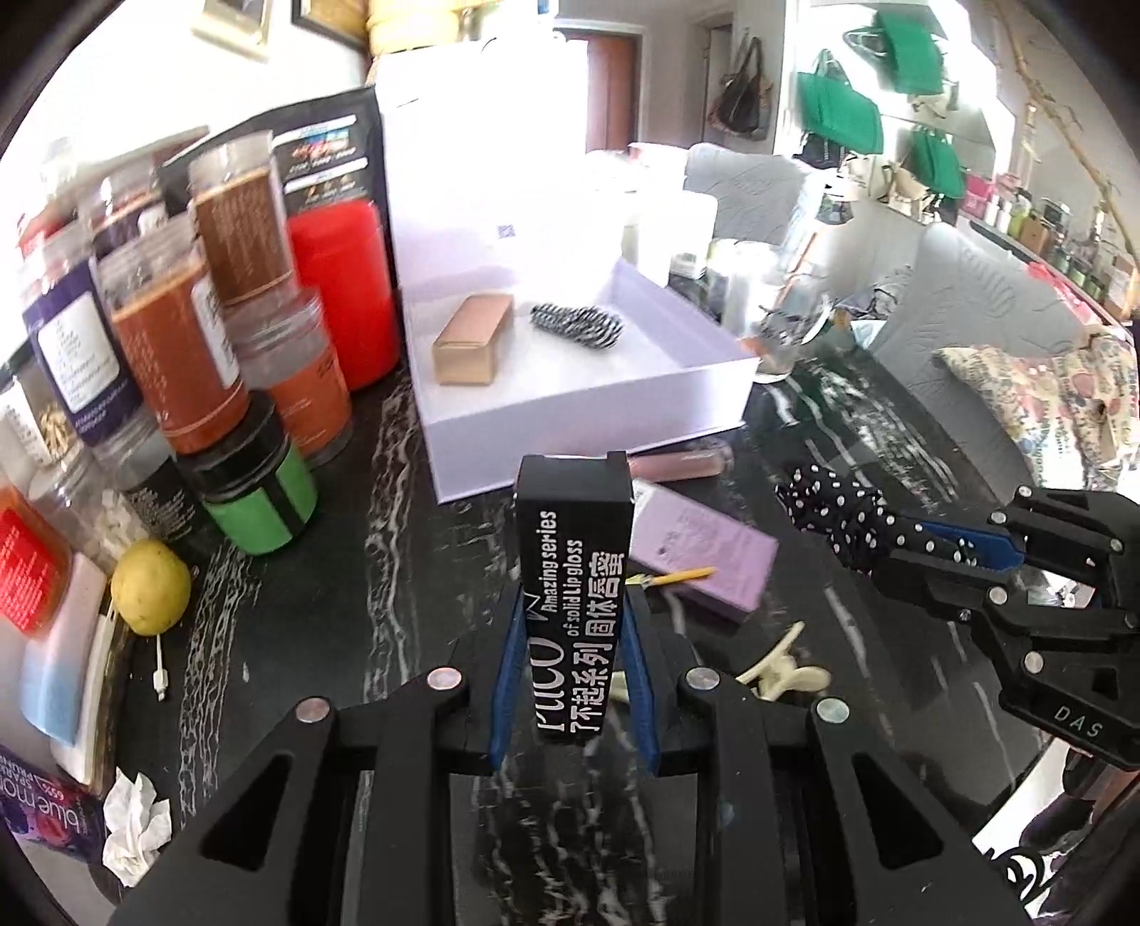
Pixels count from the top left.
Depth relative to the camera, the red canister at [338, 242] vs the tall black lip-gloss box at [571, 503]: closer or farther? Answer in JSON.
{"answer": "farther"}
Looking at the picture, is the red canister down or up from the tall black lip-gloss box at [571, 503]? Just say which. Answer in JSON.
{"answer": "up"}
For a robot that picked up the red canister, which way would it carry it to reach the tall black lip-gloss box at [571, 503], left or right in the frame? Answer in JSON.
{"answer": "right"}
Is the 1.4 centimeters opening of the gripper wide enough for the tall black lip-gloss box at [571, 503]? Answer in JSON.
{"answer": false}
